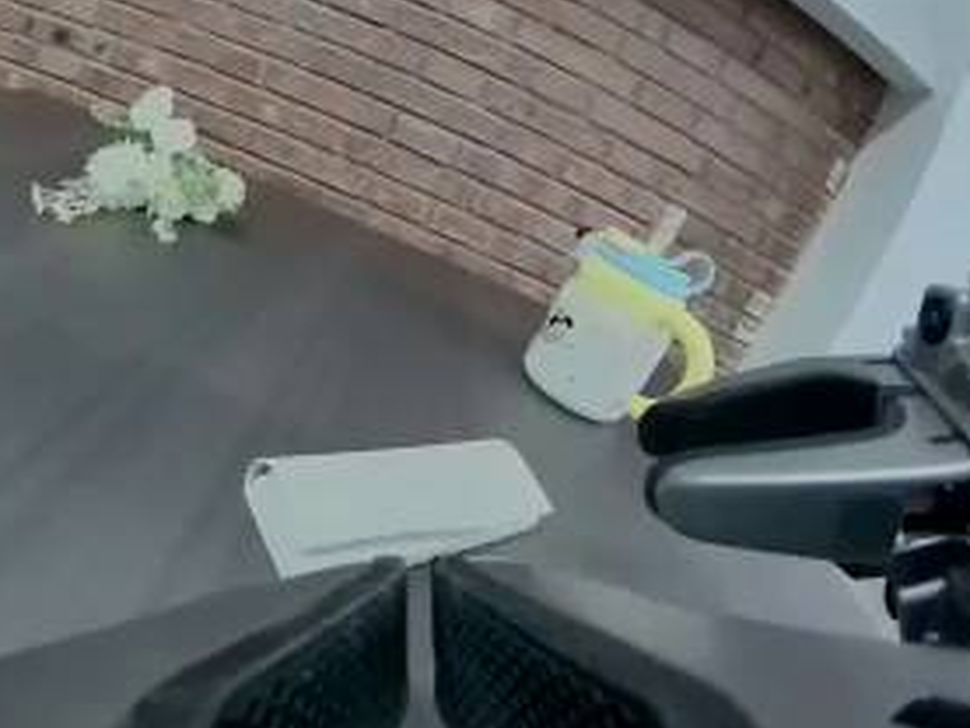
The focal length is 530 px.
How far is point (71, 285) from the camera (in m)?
0.33
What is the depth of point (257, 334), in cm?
38.3
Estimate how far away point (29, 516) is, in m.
0.18
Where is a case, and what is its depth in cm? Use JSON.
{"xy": [400, 502], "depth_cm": 24.1}
